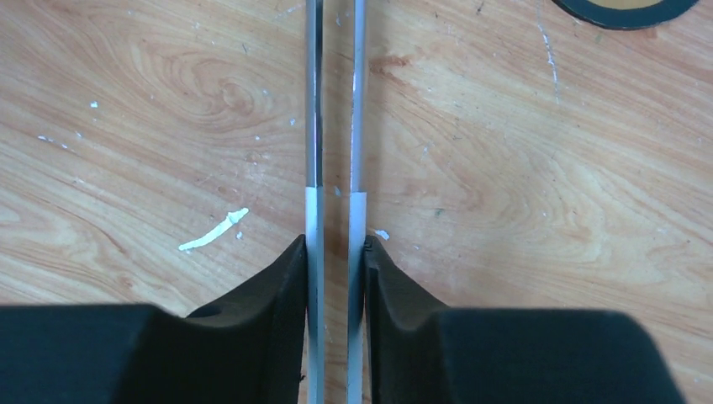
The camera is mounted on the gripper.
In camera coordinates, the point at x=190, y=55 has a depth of 15 cm.
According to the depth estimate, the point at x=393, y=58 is 15 cm from the camera.
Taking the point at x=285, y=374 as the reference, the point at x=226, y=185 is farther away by 6 cm.
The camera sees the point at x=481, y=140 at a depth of 15 cm.
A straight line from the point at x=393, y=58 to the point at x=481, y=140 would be 5 cm long.
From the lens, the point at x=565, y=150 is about 15 cm away.
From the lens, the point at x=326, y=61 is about 15 cm away.
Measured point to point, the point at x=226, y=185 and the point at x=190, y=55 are 6 cm apart.
